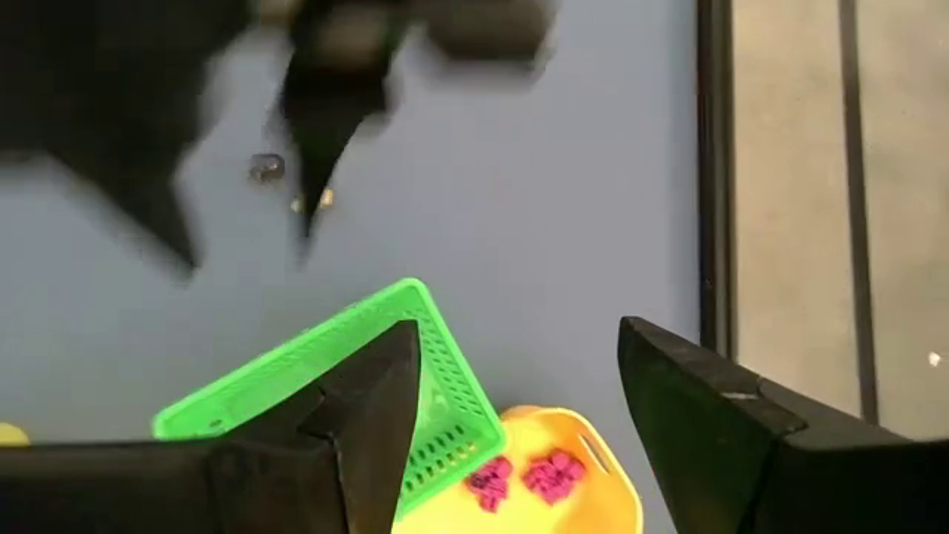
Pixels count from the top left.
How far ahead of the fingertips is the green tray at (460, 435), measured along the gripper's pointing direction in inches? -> 5.9
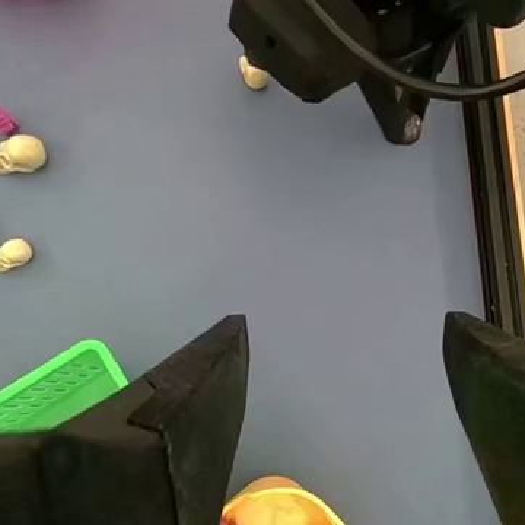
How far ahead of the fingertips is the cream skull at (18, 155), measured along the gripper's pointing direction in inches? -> 7.0
